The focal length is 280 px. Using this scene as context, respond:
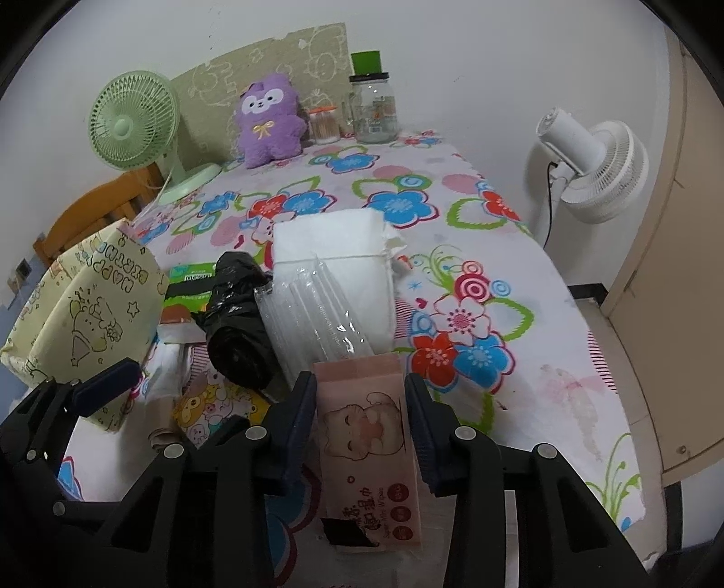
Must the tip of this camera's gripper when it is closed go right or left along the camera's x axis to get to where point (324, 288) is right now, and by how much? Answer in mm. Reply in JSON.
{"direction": "left", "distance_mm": 20}

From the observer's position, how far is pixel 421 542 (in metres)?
0.084

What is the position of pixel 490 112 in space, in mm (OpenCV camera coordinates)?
(312, -471, 488)

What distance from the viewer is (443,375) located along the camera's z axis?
14.9 cm

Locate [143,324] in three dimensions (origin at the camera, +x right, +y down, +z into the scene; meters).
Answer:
(-0.185, 0.012, 0.186)

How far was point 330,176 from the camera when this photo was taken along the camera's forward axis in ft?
1.177

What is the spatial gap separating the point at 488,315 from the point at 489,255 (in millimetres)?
65

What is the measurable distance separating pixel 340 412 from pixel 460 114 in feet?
2.228

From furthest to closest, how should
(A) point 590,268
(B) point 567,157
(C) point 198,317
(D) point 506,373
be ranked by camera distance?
(A) point 590,268, (B) point 567,157, (C) point 198,317, (D) point 506,373

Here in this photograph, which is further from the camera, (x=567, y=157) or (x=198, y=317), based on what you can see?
(x=567, y=157)

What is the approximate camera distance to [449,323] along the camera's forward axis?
0.566 ft

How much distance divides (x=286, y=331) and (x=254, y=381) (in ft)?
0.104

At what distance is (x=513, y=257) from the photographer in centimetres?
20.4

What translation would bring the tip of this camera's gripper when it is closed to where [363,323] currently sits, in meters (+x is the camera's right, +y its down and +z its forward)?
(0.001, -0.029, 0.023)

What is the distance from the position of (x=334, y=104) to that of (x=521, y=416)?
650 mm

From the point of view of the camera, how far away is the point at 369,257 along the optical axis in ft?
0.508

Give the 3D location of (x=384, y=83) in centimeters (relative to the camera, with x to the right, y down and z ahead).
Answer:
(4.3, -39.3, 36.5)

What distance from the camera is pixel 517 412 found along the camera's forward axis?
0.126 m

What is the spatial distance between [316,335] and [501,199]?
266 mm

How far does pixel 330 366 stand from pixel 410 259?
0.130m

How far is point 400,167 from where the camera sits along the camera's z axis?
35.2 cm

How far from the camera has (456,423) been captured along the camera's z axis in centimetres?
8.3

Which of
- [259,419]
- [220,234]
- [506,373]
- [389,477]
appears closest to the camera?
[389,477]

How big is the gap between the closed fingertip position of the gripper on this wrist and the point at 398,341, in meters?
0.049

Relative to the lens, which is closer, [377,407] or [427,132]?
[377,407]

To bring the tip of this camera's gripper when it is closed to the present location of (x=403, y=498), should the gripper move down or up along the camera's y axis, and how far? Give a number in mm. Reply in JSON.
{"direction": "down", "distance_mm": 39}

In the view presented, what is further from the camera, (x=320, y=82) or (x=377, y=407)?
(x=320, y=82)
